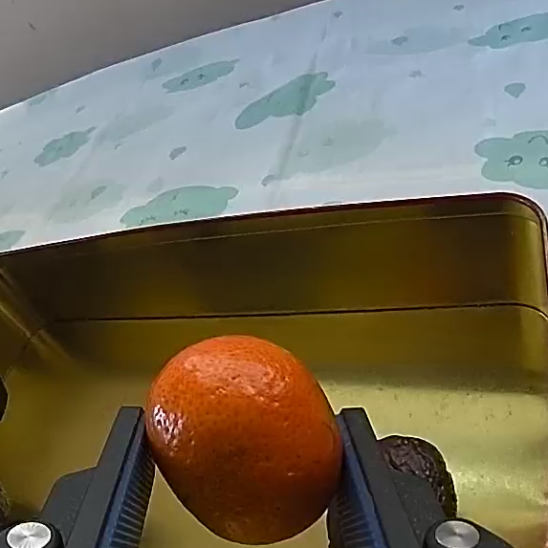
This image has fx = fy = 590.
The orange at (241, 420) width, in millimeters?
33 mm or so.
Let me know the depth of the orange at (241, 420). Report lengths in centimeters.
9.8 cm or so.
